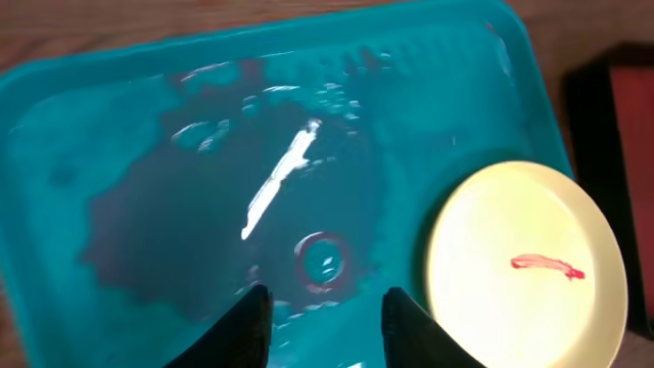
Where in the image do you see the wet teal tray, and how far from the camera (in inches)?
column 102, row 153, 8.1 inches
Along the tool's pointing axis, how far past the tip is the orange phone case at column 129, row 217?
The camera can't see the orange phone case from here.
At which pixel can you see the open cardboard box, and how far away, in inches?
I can't answer that: there isn't an open cardboard box in the photo.
